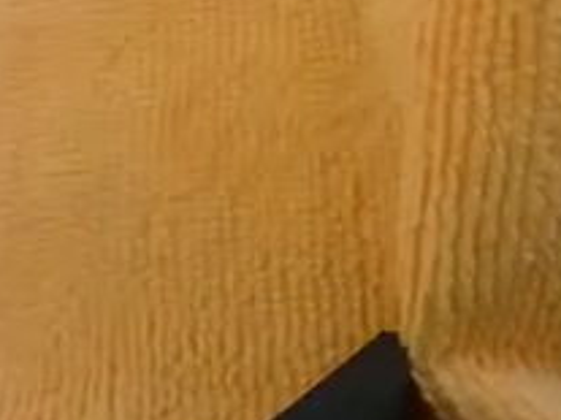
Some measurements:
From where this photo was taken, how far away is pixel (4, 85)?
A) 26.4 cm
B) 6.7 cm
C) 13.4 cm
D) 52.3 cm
C)
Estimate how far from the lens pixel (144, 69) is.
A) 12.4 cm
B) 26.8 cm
A)
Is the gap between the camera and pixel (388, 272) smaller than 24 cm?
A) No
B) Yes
B)
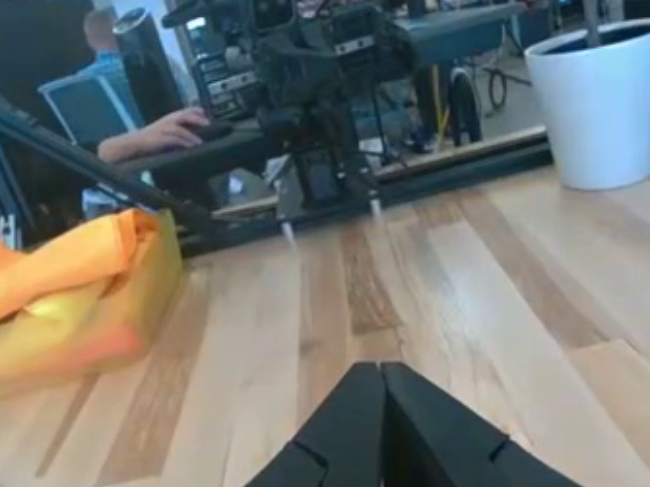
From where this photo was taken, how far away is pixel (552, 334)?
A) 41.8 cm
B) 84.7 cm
A)
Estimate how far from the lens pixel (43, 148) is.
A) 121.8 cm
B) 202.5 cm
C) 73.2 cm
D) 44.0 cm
C)
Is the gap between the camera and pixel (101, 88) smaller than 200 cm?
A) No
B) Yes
A)
